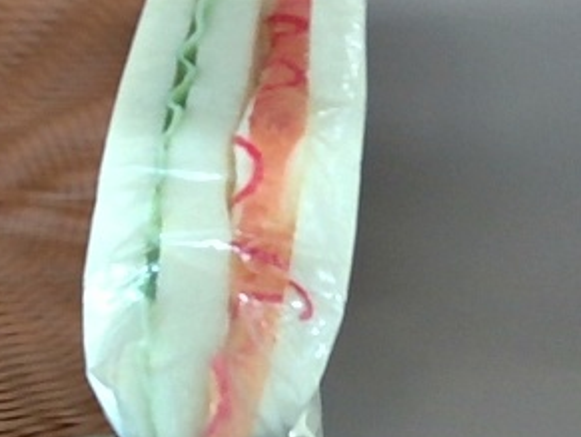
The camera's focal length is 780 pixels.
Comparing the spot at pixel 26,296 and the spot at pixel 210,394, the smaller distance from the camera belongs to the spot at pixel 210,394.
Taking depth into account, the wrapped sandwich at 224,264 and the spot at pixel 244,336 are 1 cm apart.
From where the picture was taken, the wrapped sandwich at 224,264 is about 12 cm away.
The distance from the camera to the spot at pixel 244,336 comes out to 12 cm.
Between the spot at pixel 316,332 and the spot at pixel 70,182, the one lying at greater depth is the spot at pixel 70,182.
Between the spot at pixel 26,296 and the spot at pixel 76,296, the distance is 2 cm.
